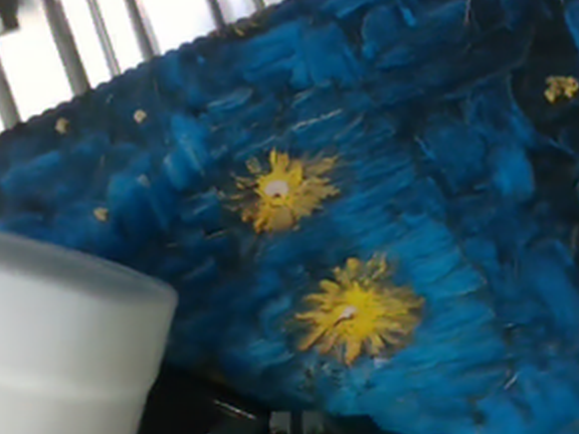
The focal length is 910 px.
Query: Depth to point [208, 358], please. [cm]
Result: about 44.6 cm
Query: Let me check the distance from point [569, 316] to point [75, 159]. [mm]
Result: about 247 mm
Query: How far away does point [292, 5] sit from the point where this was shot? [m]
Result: about 0.424 m
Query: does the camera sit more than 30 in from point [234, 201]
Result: no
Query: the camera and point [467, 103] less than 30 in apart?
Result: yes
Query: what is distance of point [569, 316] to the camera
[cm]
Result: about 41.5 cm
